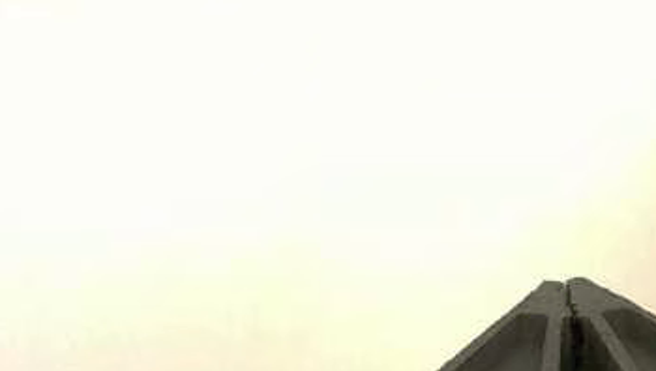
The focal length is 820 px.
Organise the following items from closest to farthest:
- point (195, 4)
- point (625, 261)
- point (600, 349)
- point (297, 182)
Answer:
point (600, 349), point (625, 261), point (297, 182), point (195, 4)

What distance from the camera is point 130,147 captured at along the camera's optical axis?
1.771ft

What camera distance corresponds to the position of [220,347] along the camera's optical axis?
1.490 feet

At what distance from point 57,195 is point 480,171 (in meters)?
0.25

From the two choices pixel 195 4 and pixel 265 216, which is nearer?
pixel 265 216

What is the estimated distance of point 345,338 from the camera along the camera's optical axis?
43.9cm

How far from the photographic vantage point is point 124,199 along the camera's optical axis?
520mm

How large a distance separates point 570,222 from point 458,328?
0.09 metres

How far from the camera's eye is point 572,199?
45.0 centimetres

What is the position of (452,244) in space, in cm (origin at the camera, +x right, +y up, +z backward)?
(7.0, -3.3, -45.3)

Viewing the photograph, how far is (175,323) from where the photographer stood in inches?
18.41

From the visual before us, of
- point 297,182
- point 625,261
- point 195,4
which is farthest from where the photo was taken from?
point 195,4

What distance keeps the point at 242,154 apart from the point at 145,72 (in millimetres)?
102

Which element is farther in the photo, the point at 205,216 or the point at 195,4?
the point at 195,4

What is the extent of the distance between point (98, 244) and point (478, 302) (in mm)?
223

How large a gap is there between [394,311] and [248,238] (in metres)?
0.10

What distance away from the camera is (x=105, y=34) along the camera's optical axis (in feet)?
1.96

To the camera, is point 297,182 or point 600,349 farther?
point 297,182

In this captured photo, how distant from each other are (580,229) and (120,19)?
351 mm

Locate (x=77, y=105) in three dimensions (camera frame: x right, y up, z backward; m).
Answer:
(-0.155, 0.052, -0.568)

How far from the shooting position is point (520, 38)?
520 millimetres

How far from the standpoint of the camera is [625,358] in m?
0.10

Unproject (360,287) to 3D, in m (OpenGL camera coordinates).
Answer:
(0.020, -0.056, -0.453)
